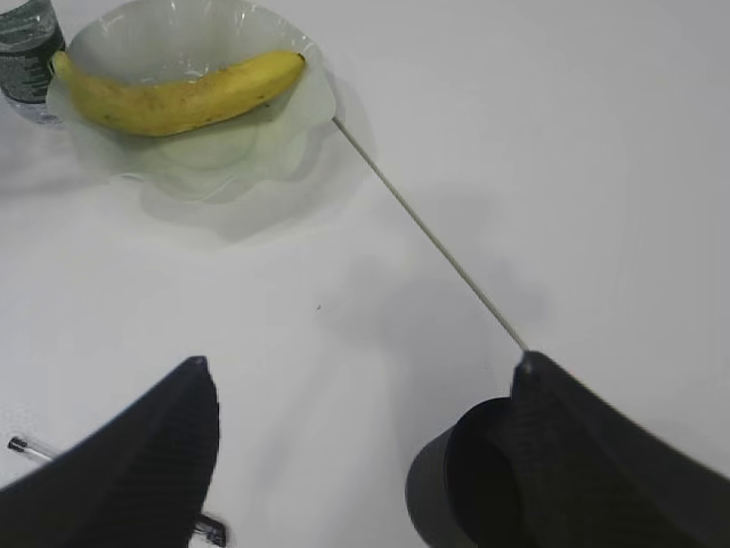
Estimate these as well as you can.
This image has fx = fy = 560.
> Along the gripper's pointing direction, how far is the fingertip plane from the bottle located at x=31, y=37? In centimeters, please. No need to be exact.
Approximately 35 centimeters.
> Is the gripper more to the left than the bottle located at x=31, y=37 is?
No.
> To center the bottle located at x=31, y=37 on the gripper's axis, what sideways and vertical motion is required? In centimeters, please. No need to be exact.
Left by 24 centimeters; up by 5 centimeters.
